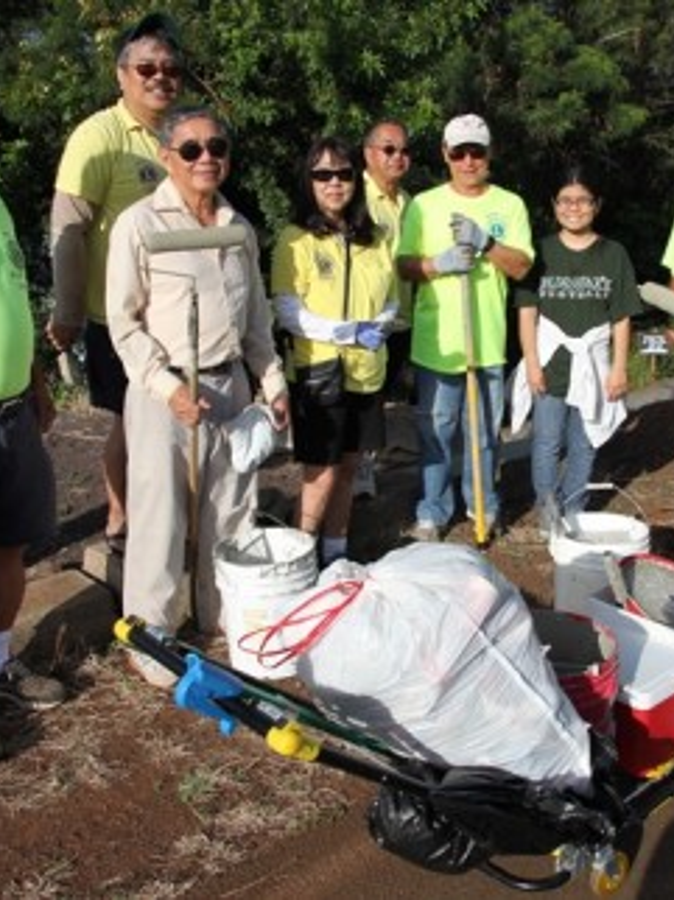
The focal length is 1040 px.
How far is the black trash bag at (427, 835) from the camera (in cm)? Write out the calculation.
Edge pixels: (371, 803), (482, 861)
True size ≈ 30.5 cm
Size in pixels = √((482 - 371)² + (861 - 803)²) = 125 px
Depth = focal length × true size / size in pixels = 1040 × 30.5 / 125 = 253.8 cm
